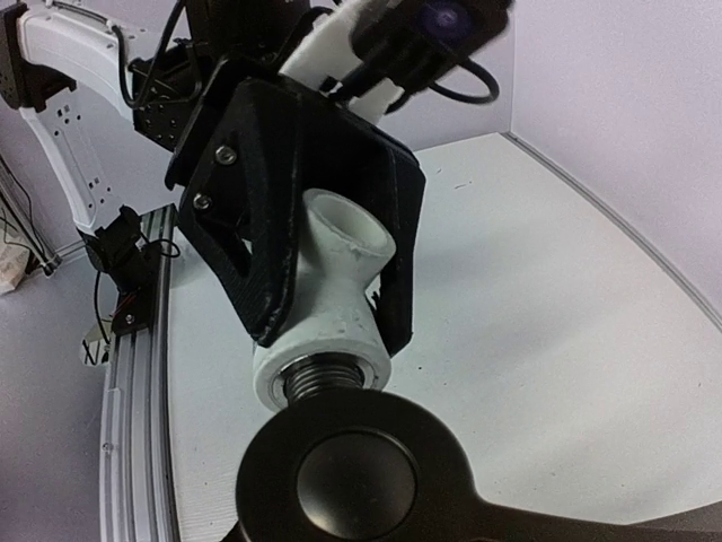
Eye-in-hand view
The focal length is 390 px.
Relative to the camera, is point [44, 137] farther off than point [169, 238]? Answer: No.
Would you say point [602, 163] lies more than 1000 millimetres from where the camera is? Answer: No.
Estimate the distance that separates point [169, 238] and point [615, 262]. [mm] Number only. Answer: 741
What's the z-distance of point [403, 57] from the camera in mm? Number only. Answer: 121
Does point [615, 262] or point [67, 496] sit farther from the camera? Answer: point [615, 262]
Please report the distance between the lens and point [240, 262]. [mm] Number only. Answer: 118
